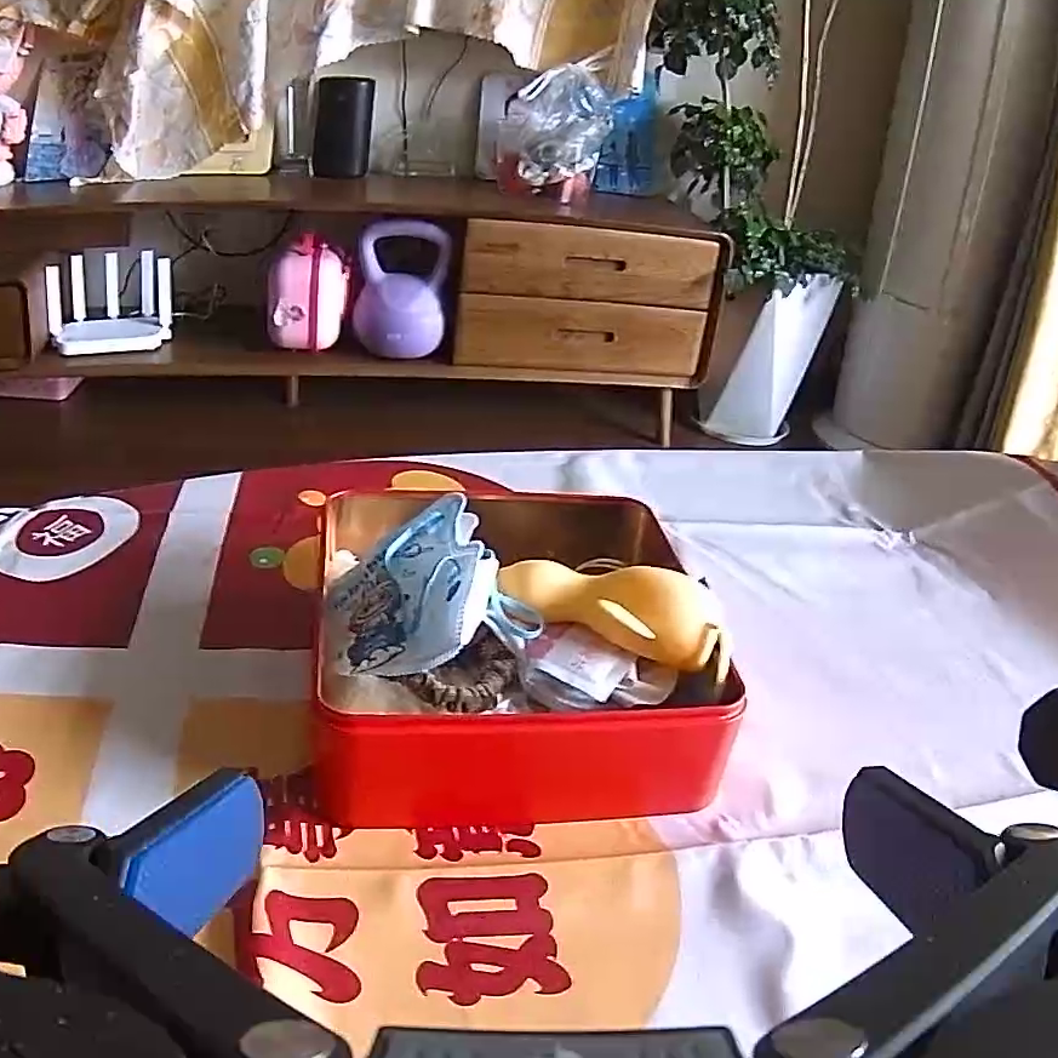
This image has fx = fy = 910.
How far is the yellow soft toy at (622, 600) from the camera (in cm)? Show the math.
True span ≈ 9.4 cm
Edge pixels: (525, 561), (726, 642)
Apparent span = √((726 - 525)² + (642 - 561)²) = 217 px
Depth = focal length · true span / apparent span = 910 · 9.4 / 217 = 39.4 cm
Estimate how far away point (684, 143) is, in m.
1.698
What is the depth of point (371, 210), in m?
1.497
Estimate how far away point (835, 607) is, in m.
0.544
